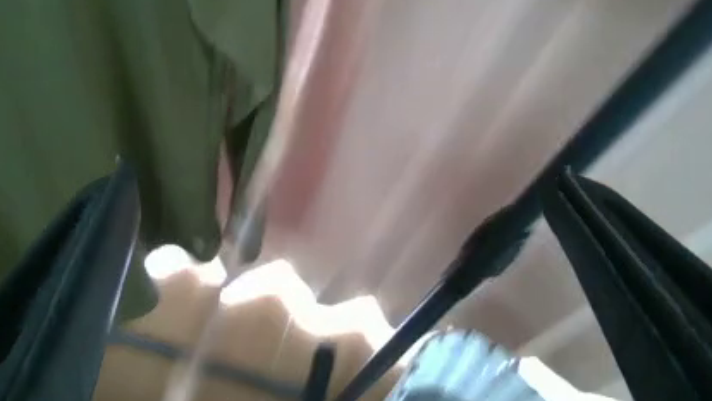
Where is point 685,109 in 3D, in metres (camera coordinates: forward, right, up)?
(0.597, 0.331, 0.092)

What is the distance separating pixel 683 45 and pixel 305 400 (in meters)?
0.88

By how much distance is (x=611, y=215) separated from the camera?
0.16 m

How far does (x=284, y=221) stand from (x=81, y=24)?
572mm

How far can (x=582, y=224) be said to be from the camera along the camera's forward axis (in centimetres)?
16.1

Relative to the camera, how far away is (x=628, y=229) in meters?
0.15

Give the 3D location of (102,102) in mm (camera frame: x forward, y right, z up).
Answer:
(457, -215, 83)

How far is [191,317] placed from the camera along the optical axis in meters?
0.99

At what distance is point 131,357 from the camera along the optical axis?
36.72 inches

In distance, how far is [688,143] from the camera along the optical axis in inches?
25.10

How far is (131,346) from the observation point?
0.94 metres

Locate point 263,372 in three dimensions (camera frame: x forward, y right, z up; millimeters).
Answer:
(1005, -169, -313)

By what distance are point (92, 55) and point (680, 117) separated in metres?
0.57

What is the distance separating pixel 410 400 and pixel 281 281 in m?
0.36

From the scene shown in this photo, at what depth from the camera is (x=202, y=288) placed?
102.5 centimetres

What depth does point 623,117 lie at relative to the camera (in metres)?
0.29
